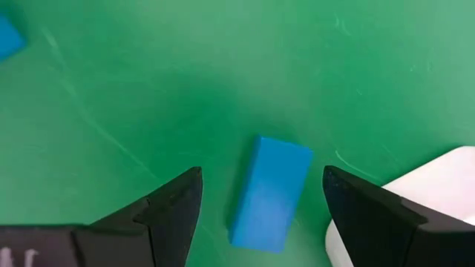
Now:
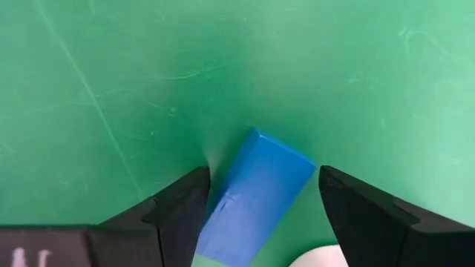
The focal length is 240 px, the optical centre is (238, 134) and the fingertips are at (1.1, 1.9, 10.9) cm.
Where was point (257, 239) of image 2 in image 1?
[282, 226]
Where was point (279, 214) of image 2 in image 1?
[295, 201]
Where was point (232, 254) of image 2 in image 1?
[264, 241]
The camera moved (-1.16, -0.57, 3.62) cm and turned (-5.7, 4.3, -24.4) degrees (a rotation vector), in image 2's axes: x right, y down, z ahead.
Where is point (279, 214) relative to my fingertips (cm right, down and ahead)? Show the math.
Same point in image 1: (295, 201)
Lens distortion: small
With the camera's turn undone = (295, 201) rotated by (5.7, -4.3, 24.4) degrees = (249, 189)
Parallax in x = 249 - 279 = -30 px
Pixels from centre = 249 - 238 = 11 px
Depth = (focal length * move right - pixels from centre * move ahead) / parallax = (240 * (-1.16) - 11 * 3.62) / (-30) = (-278.4 - 39.82) / (-30) = -318.22 / (-30) = 10.6 cm
Right of the camera = (x - centre x) * depth / focal length = (279 - 238) * 10.6 / 240 = 1.8 cm
Down from the camera = (y - centre y) * depth / focal length = (214 - 134) * 10.6 / 240 = 3.5 cm
From the fingertips = (right, down, depth) - fingertips = (1.8, 3.5, 10.6) - (1.1, 1.9, 10.9) = (0.7, 1.6, -0.3) cm
Between the fingers? maybe
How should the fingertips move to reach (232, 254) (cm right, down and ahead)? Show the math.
Same point in image 1: (264, 241)
Lens distortion: small
With the camera's turn undone = (264, 241) rotated by (5.7, -4.3, 24.4) degrees = (206, 212)
Parallax in y = 212 - 254 = -42 px
Pixels from centre = 212 - 134 = 78 px
Depth = (focal length * move down - pixels from centre * move ahead) / parallax = (240 * (-0.57) - 78 * 3.62) / (-42) = (-136.8 - 282.36) / (-42) = -419.16 / (-42) = 10.0 cm
Right of the camera = (x - centre x) * depth / focal length = (232 - 238) * 10.0 / 240 = -0.2 cm
Down from the camera = (y - centre y) * depth / focal length = (254 - 134) * 10.0 / 240 = 5.0 cm
From the fingertips = (right, down, depth) - fingertips = (-0.2, 5.0, 10.0) - (1.1, 1.9, 10.9) = (-1.3, 3.1, -0.9) cm
Between the fingers? no
